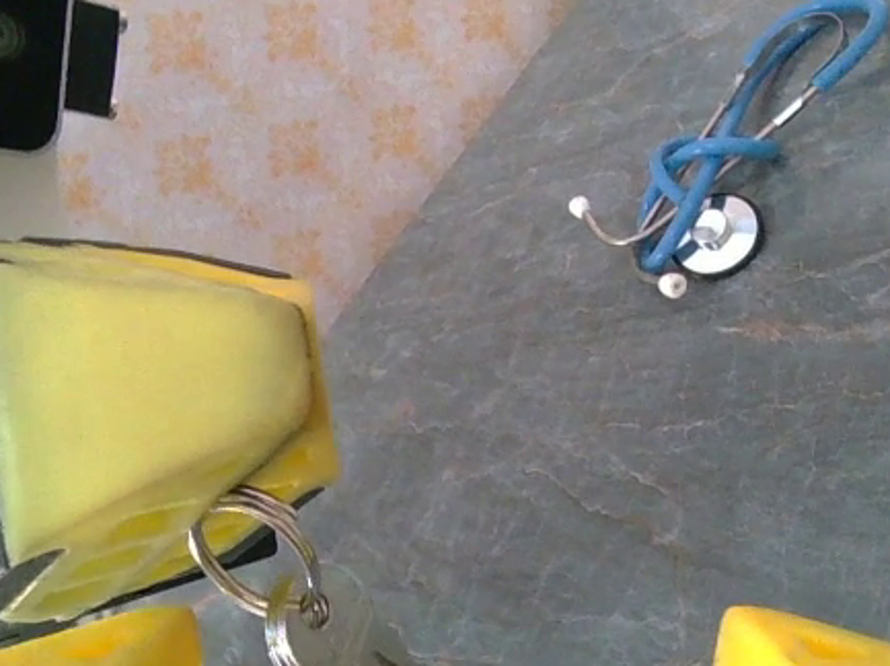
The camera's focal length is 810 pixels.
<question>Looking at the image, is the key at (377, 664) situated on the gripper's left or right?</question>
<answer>Left.</answer>
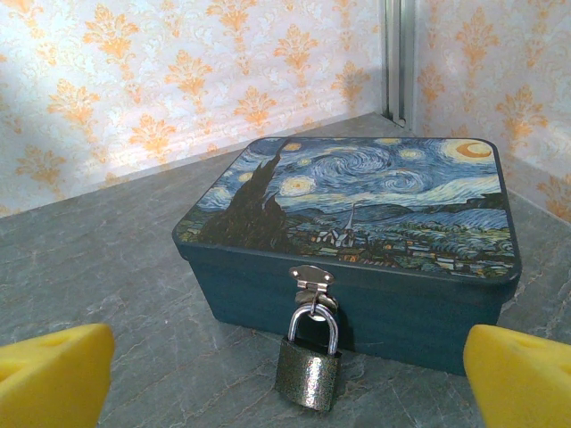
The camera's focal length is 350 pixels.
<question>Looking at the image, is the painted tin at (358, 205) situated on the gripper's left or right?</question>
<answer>Right.</answer>
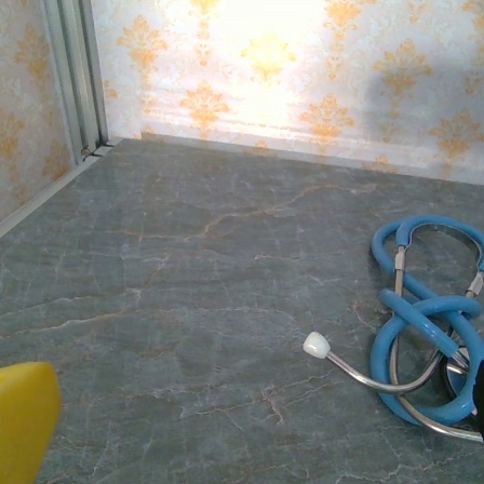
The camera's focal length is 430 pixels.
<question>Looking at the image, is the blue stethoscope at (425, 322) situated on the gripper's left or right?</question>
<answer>Right.</answer>
